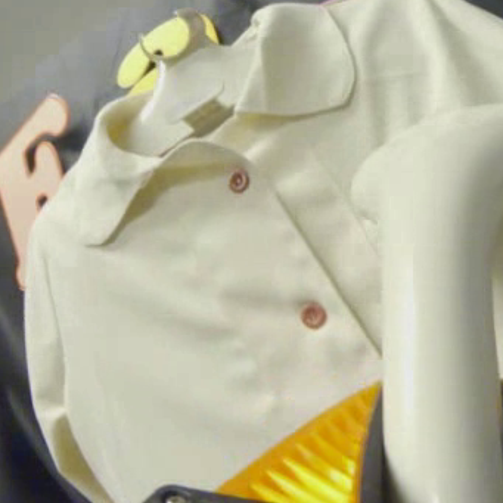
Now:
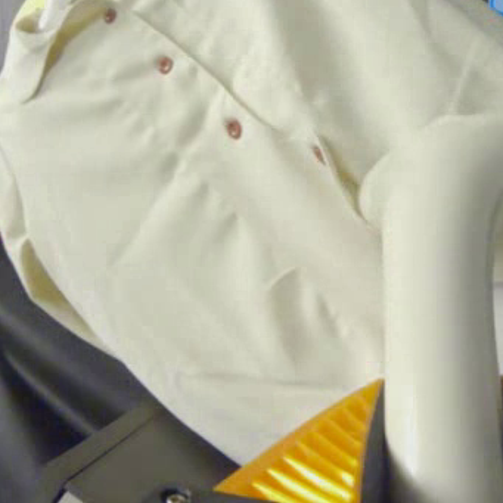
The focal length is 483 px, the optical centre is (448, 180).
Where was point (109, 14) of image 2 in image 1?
[237, 175]
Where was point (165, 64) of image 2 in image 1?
[317, 313]
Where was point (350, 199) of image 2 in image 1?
out of view
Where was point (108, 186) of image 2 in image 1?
[194, 446]
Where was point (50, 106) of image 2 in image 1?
[121, 281]
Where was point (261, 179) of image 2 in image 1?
out of view
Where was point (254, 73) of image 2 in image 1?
hidden
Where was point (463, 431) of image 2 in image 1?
on the gripper
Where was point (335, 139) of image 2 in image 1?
out of view
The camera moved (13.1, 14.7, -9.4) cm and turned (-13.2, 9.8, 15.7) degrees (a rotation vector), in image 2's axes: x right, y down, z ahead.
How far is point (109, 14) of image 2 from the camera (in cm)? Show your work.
Same point in image 1: (237, 175)
Lens distortion: too large to triangulate
Depth ≈ 32.4 cm
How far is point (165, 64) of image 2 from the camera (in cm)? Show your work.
Same point in image 1: (317, 313)
Lens distortion: too large to triangulate
Depth ≈ 31.9 cm
